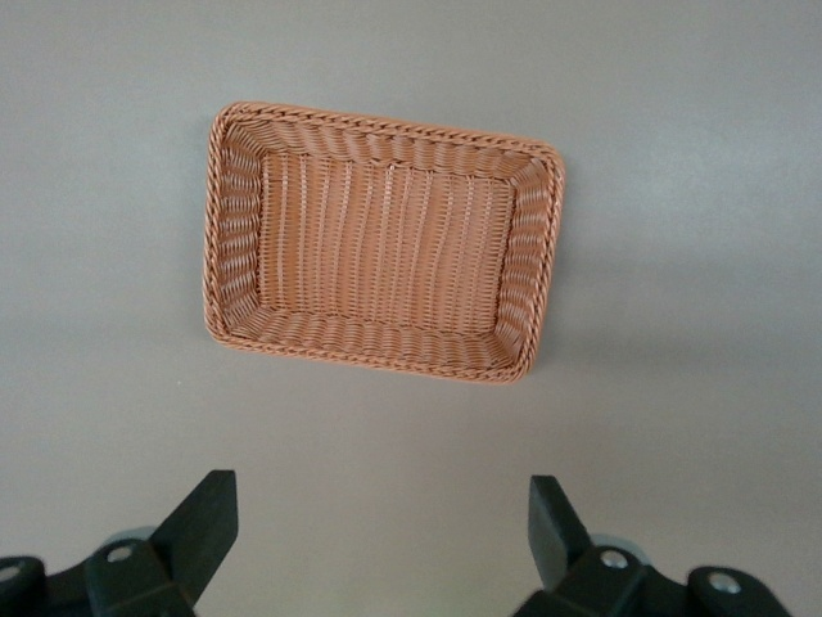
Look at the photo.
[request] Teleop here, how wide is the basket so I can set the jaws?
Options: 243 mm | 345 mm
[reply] 243 mm
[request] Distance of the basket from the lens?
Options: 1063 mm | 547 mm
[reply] 547 mm
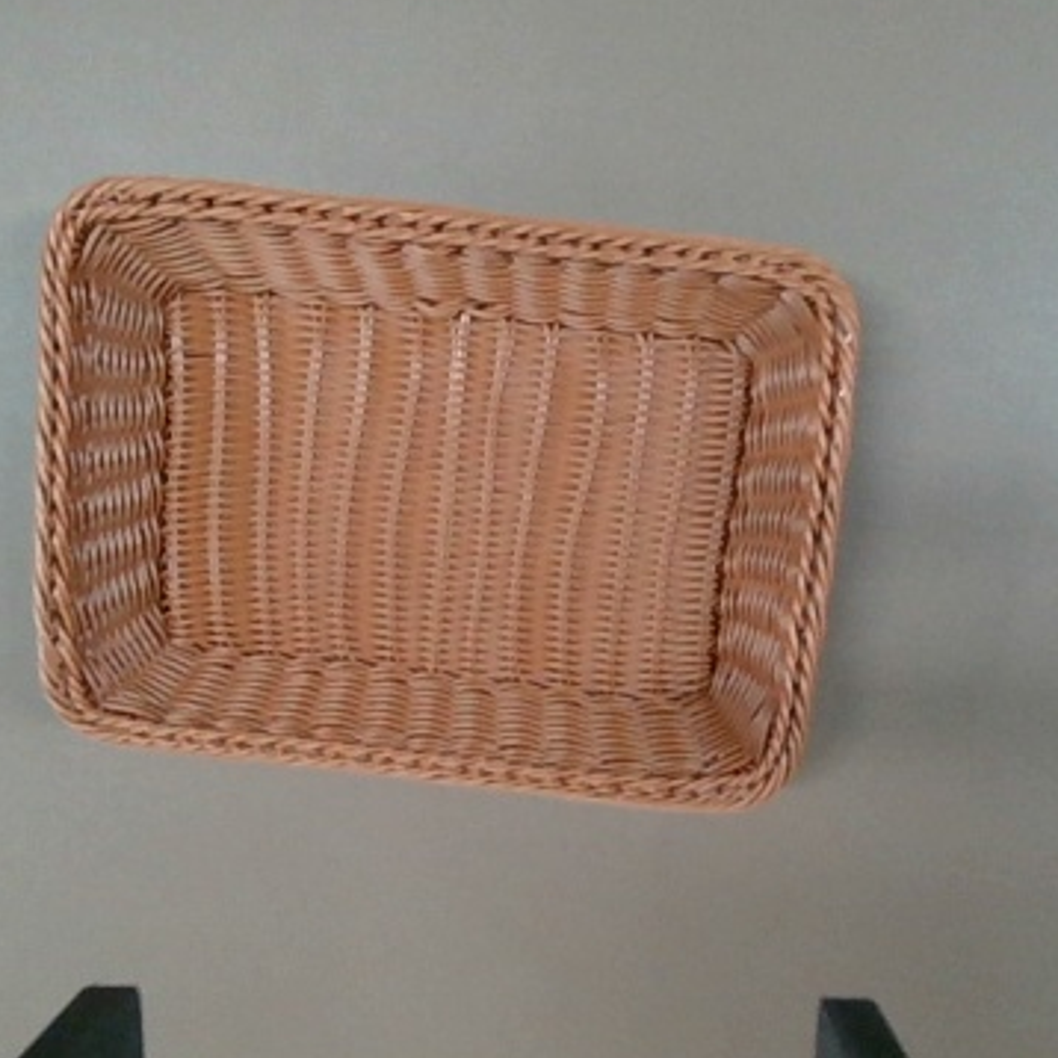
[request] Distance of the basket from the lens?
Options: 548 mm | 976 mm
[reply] 548 mm
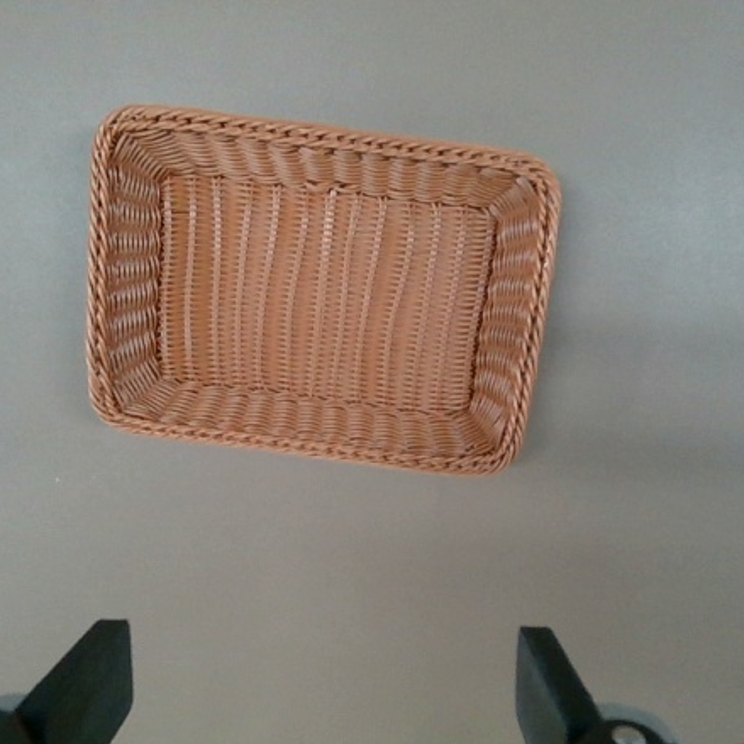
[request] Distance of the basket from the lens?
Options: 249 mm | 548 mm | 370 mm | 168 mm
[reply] 548 mm
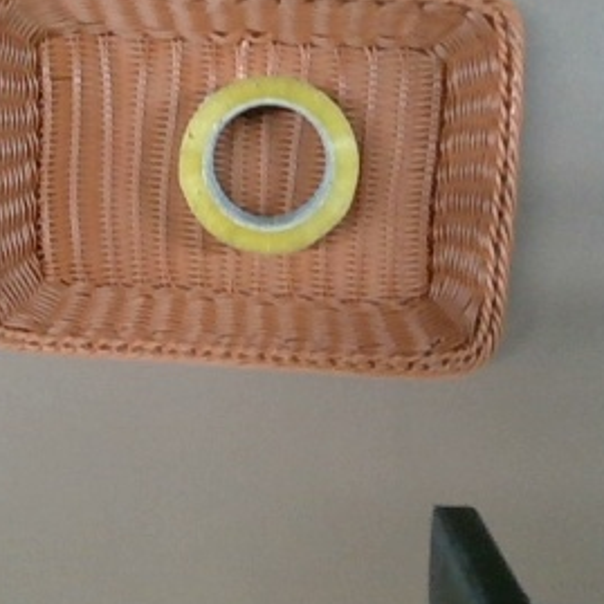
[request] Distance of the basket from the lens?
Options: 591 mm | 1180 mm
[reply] 591 mm
